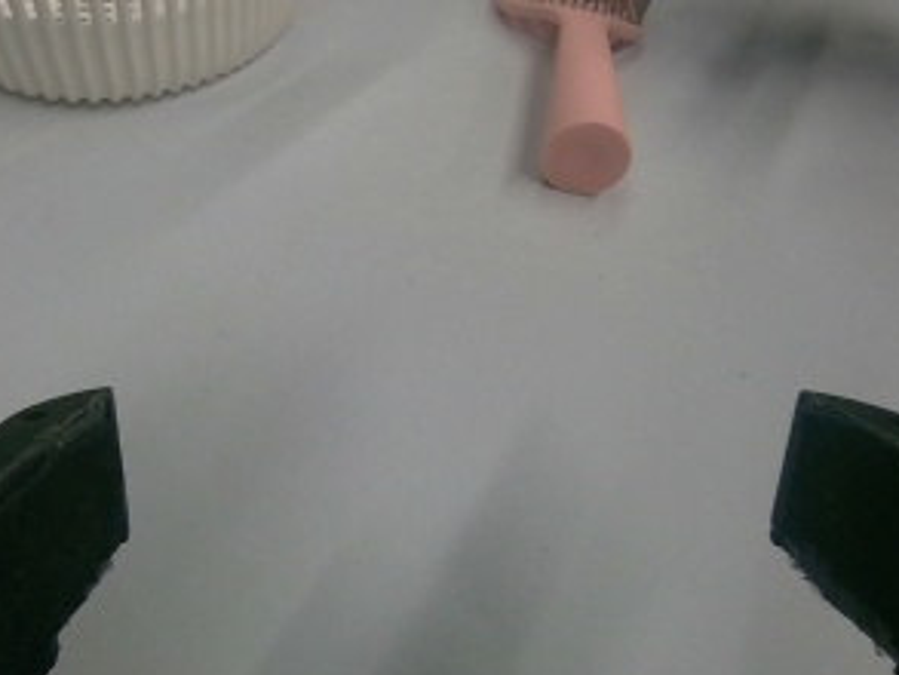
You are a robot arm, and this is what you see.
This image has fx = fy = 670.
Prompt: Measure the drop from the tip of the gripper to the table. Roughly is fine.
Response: 6 centimetres

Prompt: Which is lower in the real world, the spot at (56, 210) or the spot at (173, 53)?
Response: the spot at (56, 210)

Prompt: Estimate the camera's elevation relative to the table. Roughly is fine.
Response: 15 centimetres

